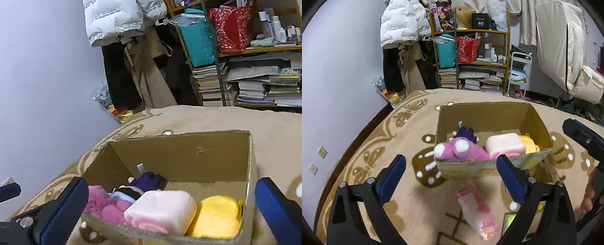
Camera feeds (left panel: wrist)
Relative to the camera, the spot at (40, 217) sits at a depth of 7.0 cm.
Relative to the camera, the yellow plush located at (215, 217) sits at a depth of 20.3 cm.
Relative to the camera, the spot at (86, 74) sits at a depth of 131.6 cm.
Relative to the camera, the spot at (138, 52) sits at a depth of 115.5 cm.
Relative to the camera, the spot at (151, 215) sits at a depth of 20.6 cm.
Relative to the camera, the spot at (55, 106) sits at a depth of 120.8 cm.
